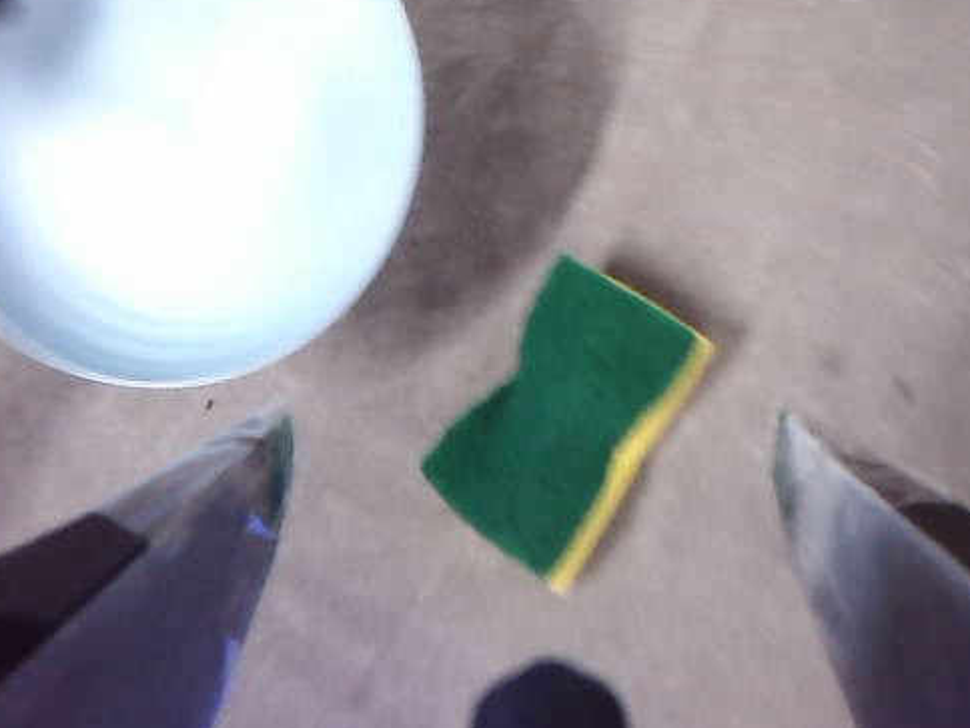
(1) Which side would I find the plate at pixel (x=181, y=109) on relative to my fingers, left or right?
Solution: It's left for the plate.
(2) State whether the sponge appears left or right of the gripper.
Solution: Should be right.
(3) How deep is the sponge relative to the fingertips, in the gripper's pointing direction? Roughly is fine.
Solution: 16 cm along the approach axis.
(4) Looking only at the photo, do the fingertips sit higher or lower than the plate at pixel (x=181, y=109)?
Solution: In the photo, the fingertips appear lower than the plate at pixel (x=181, y=109).
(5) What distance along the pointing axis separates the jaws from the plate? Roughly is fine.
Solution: The plate: 20 cm.
